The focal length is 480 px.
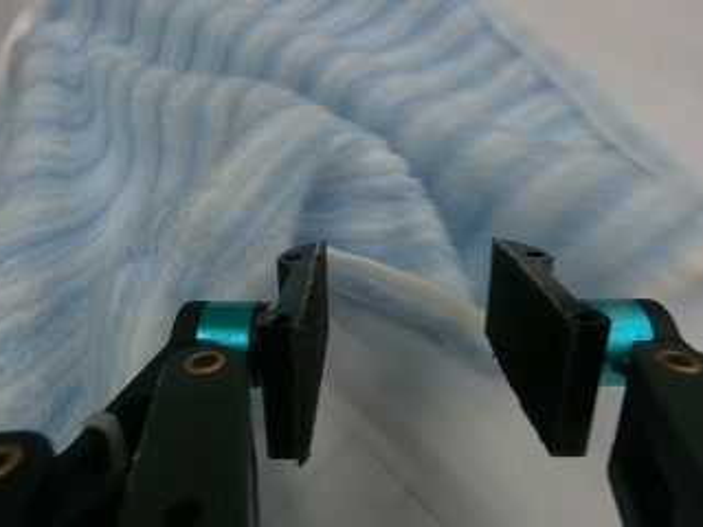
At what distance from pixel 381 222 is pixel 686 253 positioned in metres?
0.088

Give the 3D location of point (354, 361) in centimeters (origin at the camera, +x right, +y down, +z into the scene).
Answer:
(0.1, 2.8, 13.6)

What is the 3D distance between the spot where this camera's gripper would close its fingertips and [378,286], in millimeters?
15

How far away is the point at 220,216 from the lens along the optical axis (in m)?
0.140

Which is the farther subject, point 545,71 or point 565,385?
point 545,71

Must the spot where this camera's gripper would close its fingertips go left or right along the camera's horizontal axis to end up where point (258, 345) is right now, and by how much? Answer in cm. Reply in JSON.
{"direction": "left", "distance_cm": 2.5}

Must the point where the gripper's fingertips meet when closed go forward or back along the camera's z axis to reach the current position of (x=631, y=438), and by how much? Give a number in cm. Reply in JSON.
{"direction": "back", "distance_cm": 4.5}

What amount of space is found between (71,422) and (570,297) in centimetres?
10.5

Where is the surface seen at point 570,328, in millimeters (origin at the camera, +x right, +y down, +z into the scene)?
(33, 10, 71)

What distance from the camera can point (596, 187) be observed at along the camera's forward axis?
13.2 cm

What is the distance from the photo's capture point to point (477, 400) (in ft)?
0.420

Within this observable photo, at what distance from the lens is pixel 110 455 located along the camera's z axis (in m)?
0.061

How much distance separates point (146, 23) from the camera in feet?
0.658

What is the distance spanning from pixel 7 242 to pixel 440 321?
13.5 cm

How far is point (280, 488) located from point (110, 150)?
0.439 ft

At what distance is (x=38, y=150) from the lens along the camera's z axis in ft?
0.570

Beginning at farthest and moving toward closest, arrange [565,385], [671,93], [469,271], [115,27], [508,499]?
[115,27], [671,93], [469,271], [508,499], [565,385]

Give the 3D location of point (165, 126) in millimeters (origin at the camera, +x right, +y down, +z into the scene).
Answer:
(-67, -50, 173)

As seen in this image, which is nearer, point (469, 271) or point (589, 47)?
point (469, 271)

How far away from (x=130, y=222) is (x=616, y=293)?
150 millimetres

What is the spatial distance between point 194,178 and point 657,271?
14.2cm

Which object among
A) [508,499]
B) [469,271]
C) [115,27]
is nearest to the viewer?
[508,499]

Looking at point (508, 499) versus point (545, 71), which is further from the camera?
point (545, 71)

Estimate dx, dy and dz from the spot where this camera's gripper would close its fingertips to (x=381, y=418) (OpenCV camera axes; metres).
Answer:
(-0.003, 0.035, 0.015)

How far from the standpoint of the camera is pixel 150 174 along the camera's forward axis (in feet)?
0.549

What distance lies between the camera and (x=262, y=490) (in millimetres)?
120

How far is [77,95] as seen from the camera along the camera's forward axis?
18.8 centimetres
